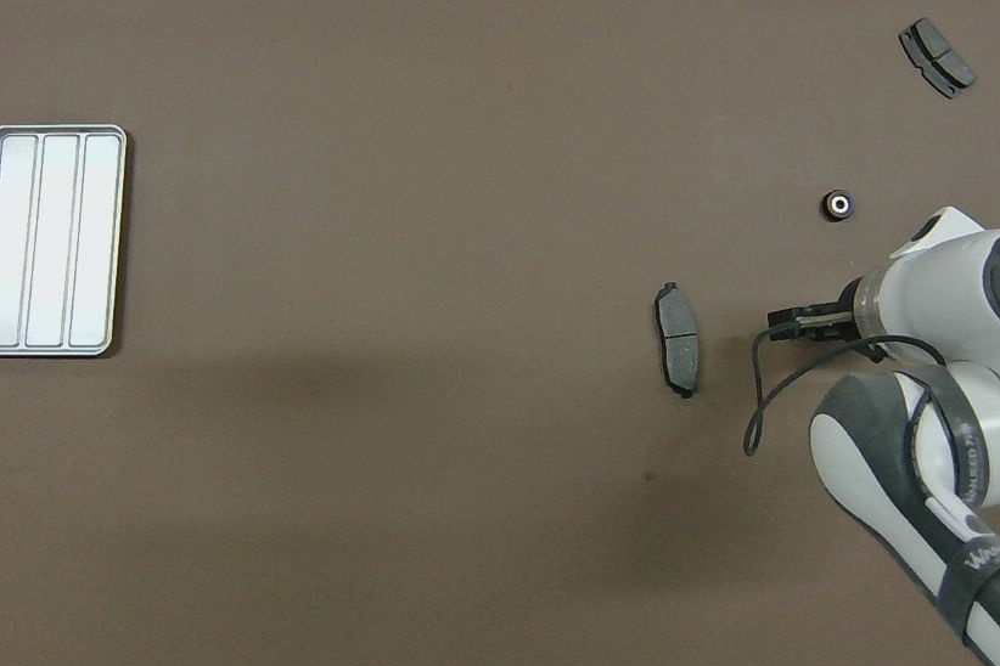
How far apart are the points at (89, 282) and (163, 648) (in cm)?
37.1
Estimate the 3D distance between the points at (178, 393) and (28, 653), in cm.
28.2
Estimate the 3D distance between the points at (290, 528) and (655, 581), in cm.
37.2
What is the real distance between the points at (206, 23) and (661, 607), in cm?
77.4
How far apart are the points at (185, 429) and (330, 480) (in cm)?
15.7
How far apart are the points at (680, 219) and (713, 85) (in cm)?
15.1
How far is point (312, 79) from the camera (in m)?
0.899
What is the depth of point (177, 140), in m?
0.890
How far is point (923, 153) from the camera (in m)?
0.895
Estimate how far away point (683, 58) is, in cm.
91.0
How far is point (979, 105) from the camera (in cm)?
89.8
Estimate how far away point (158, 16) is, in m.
0.907
